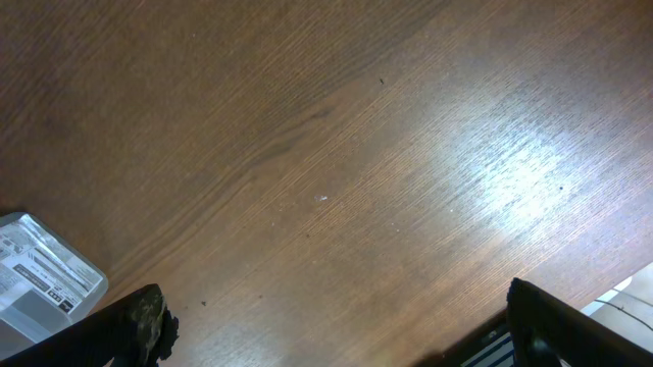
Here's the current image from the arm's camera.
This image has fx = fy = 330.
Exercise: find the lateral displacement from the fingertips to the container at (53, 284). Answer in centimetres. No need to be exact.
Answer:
left: 23 centimetres
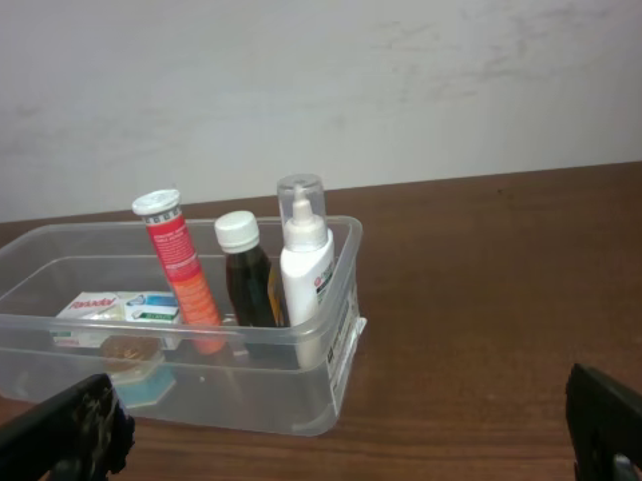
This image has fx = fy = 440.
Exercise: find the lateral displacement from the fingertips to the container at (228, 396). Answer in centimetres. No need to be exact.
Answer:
left: 6 centimetres
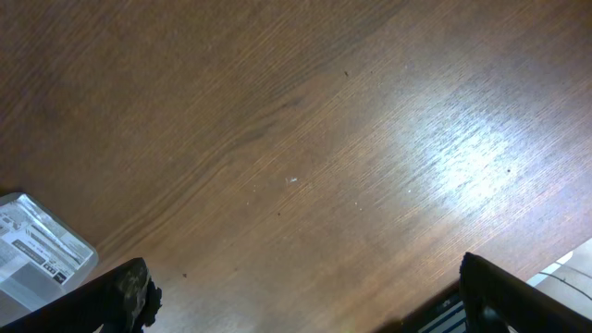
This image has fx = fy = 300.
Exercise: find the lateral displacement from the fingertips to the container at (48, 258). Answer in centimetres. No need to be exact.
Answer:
left: 23 centimetres
